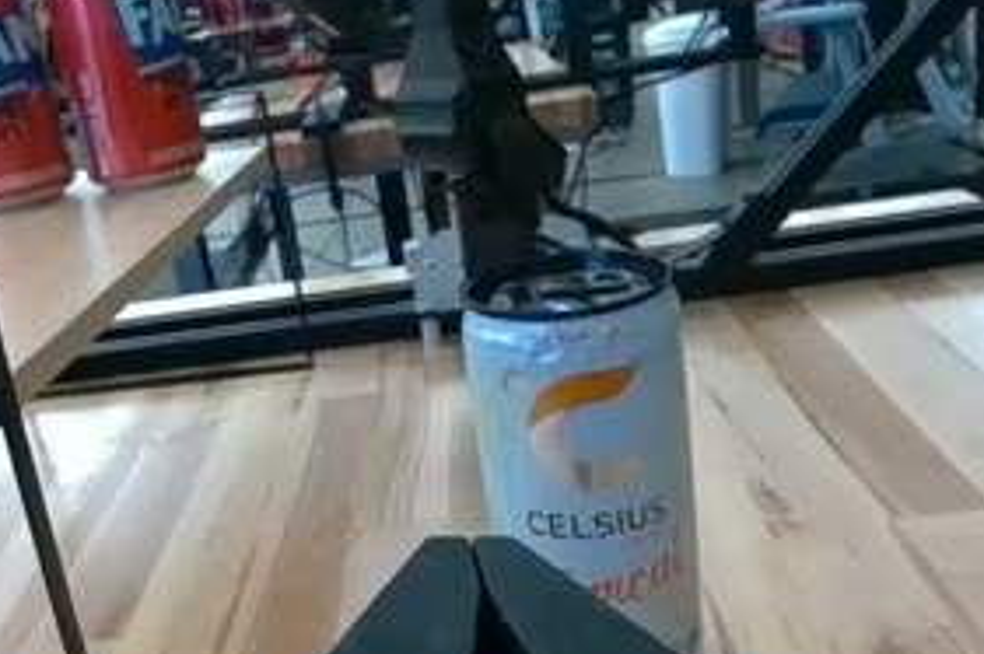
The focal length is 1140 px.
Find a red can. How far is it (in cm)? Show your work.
Location: (113, 12)
Endpoints: (63, 80), (185, 49)
Size in the image = sqrt((185 - 63)**2 + (80 - 49)**2) = 126 px
Actual size ~ 6.7 cm
Distance = focal length * actual size / size in the image = 1140 * 6.7 / 126 = 60.6 cm
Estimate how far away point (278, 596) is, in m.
0.481
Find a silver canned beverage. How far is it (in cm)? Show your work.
Location: (572, 313)
Endpoints: (486, 468), (688, 449)
Size in the image = sqrt((688 - 486)**2 + (468 - 449)**2) = 203 px
Actual size ~ 5.4 cm
Distance = focal length * actual size / size in the image = 1140 * 5.4 / 203 = 30.3 cm
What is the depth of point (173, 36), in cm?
59.5
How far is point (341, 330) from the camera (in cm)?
77.5
